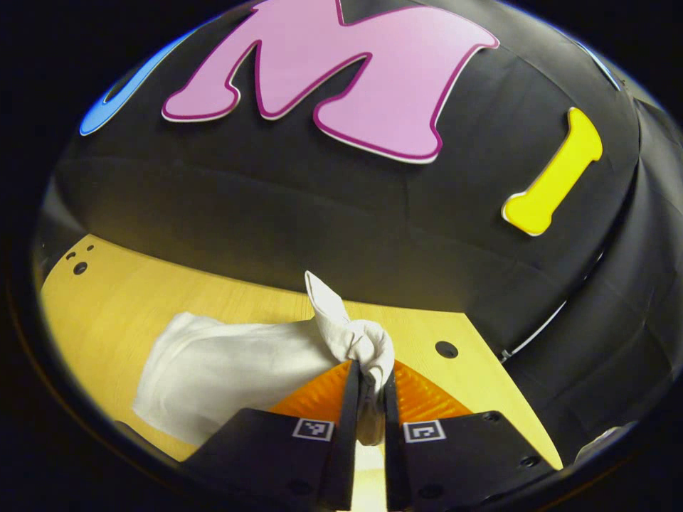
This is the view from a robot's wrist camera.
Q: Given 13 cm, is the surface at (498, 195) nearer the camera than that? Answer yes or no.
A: no
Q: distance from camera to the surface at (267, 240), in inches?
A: 13.3 in
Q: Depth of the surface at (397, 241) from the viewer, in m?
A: 0.337 m
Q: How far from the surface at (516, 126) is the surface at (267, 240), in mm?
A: 414 mm
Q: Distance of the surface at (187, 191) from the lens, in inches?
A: 10.5 in
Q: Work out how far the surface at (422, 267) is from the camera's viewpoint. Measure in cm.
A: 38.2 cm
